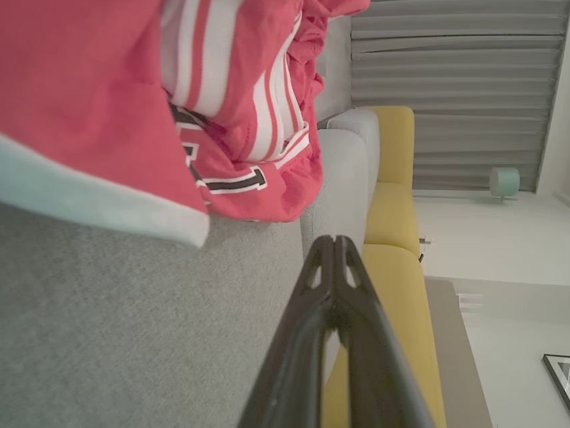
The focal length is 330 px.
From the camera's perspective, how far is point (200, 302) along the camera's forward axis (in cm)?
19.0

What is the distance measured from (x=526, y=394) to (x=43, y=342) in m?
1.983

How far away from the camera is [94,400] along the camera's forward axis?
13.1 cm

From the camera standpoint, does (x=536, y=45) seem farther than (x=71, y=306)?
Yes

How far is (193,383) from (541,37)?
403.3 cm

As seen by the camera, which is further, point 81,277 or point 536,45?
point 536,45

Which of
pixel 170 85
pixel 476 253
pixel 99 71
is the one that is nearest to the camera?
pixel 99 71

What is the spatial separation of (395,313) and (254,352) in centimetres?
107.2

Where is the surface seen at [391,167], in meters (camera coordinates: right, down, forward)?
(0.952, -0.414, 2.824)

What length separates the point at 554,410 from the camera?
1.296 metres

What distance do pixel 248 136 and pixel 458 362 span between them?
5.136 ft

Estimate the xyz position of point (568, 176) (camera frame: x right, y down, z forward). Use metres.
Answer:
(2.955, -0.396, 3.007)

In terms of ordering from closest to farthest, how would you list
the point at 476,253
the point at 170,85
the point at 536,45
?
the point at 170,85
the point at 476,253
the point at 536,45

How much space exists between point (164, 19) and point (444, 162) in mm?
3846

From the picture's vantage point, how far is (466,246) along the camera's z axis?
2.257 metres

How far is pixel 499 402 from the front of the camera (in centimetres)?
138.5

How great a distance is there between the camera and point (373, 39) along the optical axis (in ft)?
10.591

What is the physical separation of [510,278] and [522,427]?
0.865m

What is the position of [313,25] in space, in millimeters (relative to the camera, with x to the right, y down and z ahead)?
(20, -133, 229)

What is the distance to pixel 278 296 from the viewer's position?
30.8cm

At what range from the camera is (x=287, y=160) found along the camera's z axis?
268mm

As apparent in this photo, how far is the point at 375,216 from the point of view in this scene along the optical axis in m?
2.064

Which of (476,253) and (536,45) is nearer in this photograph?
(476,253)
